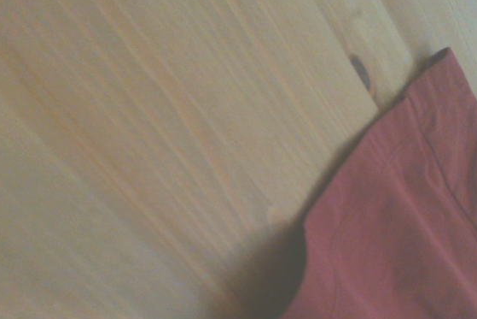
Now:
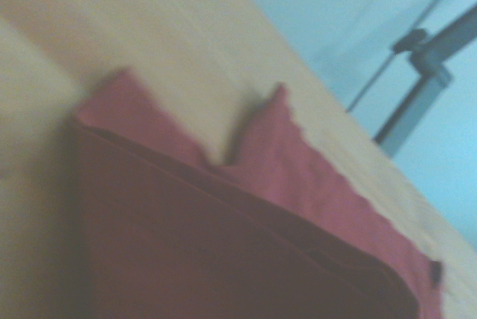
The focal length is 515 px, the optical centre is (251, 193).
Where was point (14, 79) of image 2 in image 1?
[404, 41]
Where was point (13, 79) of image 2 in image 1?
[403, 41]
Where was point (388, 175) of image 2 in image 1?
out of view
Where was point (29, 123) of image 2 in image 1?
[409, 78]
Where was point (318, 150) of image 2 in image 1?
out of view
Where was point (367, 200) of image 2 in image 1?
out of view
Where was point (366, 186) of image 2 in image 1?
out of view
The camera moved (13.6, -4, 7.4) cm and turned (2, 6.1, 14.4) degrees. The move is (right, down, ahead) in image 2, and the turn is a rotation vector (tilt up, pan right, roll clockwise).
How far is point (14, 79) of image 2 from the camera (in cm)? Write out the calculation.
In image 1: (404, 41)
Lens distortion: small
Corrected for the turn = (404, 41) rotated by (-2, -6.1, -14.4) degrees = (307, 38)
Shift in x = 307 - 14 = 293 px
Pixels from centre = 307 - 251 = 56 px
Depth = (focal length * move right - pixels from centre * move ahead) / shift = (515 * 13.6 - 56 * 7.4) / 293 = (7004 - 414.4) / 293 = 6589.6 / 293 = 22.5 cm
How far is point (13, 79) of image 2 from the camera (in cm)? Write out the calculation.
In image 1: (403, 41)
Lens distortion: small
Corrected for the turn = (403, 41) rotated by (-2, -6.1, -14.4) degrees = (306, 38)
Shift in x = 306 - 13 = 293 px
Pixels from centre = 306 - 251 = 55 px
Depth = (focal length * move right - pixels from centre * move ahead) / shift = (515 * 13.6 - 55 * 7.4) / 293 = (7004 - 407) / 293 = 6597 / 293 = 22.5 cm
